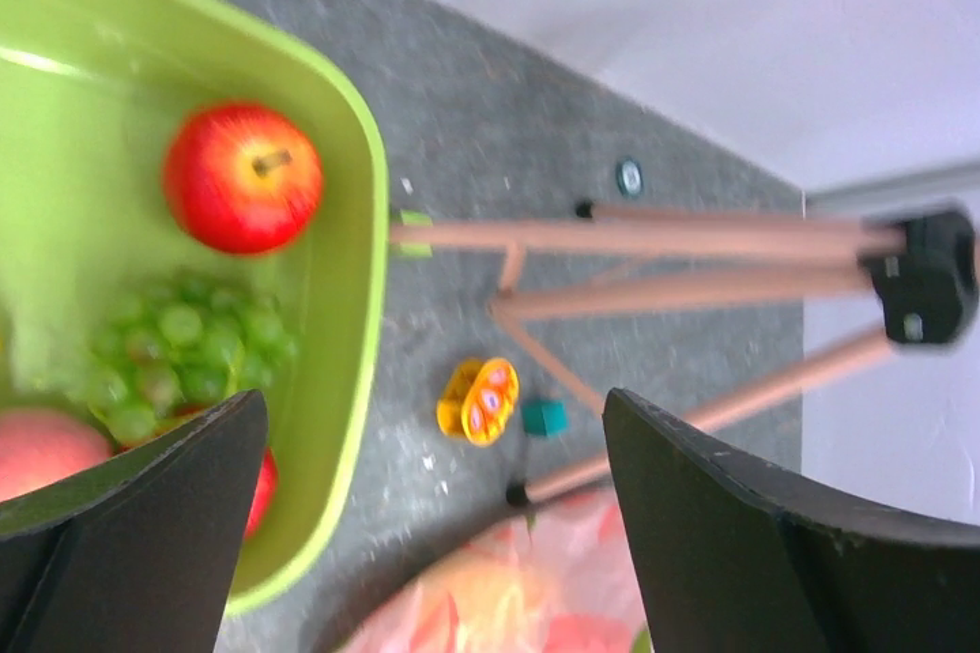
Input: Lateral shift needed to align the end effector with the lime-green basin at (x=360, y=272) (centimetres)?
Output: left by 4.1 cm
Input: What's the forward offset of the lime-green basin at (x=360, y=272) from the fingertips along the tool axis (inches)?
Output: roughly 5.6 in
